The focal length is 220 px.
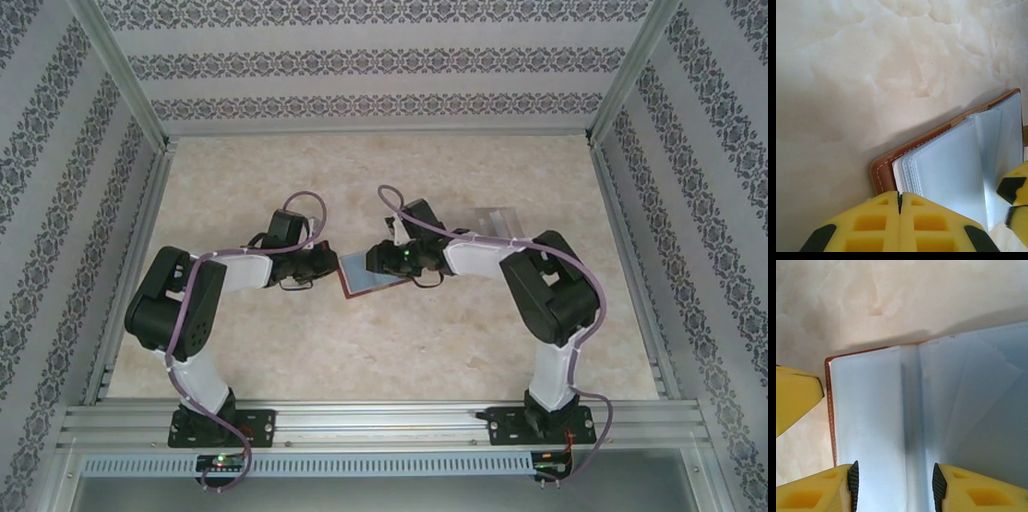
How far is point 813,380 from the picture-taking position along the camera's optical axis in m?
0.137

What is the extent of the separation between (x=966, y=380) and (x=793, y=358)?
15.6cm

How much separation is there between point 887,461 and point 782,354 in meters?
0.151

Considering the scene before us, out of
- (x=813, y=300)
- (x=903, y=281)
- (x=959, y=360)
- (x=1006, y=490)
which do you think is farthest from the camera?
(x=813, y=300)

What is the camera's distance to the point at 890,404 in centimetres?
10.9

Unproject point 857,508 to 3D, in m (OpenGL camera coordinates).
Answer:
(-0.026, -0.073, -0.130)

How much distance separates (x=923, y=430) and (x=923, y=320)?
5.3 centimetres

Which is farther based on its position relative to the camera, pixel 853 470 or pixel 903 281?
pixel 903 281

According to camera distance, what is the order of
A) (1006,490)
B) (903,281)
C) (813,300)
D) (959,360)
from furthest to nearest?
(813,300) > (903,281) > (959,360) > (1006,490)

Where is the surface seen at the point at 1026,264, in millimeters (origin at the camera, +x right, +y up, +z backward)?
(45, 44, -82)

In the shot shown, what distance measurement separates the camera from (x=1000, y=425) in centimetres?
8.1

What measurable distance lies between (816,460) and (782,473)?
69 mm

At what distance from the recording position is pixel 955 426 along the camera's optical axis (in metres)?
0.092

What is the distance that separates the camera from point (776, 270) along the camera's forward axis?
0.195 m

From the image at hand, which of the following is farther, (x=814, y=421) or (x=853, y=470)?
(x=814, y=421)

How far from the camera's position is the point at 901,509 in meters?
0.109

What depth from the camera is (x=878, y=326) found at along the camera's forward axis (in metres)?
0.127

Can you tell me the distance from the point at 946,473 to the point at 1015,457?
0.025 metres

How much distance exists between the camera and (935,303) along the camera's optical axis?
105 millimetres

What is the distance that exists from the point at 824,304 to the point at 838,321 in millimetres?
20

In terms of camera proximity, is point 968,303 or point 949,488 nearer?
point 949,488

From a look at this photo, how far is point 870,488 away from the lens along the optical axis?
122 millimetres

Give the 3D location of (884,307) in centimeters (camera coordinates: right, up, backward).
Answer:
(-1.0, 4.3, -12.3)
